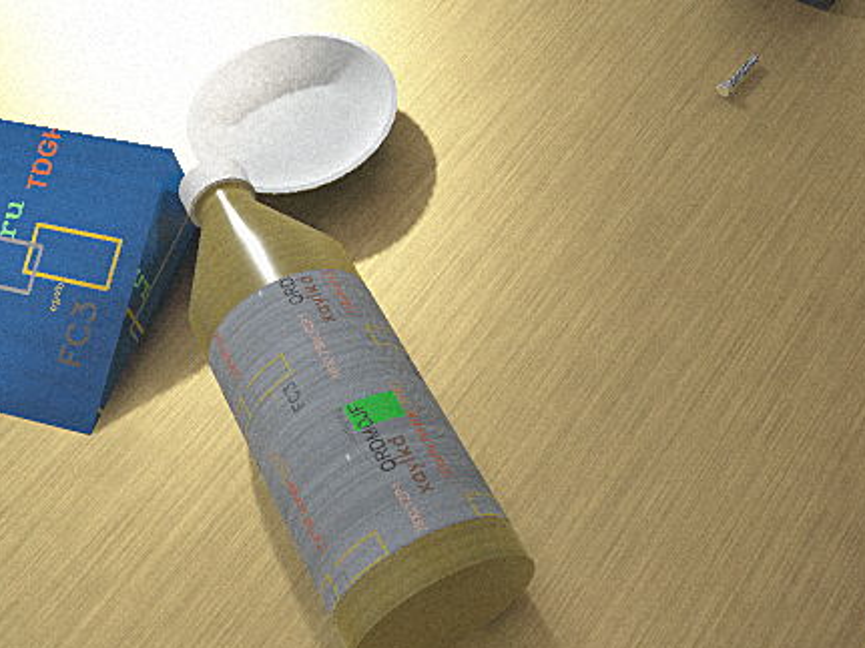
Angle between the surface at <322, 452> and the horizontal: 20 deg
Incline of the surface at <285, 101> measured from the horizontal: 1 deg
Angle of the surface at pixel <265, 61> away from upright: 44 deg
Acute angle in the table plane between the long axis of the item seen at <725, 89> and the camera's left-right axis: 47 deg
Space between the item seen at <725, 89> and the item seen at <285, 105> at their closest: 0.149 m
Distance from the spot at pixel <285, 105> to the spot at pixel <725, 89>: 0.210 m
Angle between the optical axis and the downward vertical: 33 deg
